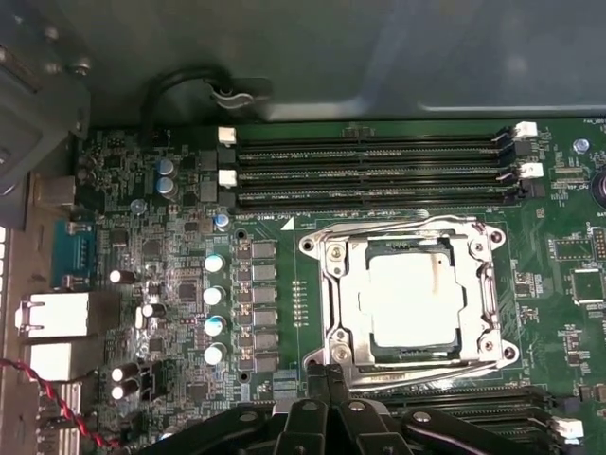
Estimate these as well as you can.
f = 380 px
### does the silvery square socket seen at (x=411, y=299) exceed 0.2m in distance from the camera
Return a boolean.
False

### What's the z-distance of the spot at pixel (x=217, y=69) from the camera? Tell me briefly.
Depth: 0.152m.

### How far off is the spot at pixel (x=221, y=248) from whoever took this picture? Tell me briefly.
Approximately 0.180m.

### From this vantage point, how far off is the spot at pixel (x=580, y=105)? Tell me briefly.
Around 0.190m.

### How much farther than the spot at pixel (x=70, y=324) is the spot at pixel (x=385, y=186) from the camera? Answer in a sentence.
The spot at pixel (x=385, y=186) is farther by 0.041m.

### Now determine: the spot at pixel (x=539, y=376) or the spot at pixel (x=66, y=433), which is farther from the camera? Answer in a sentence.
The spot at pixel (x=539, y=376) is further away.

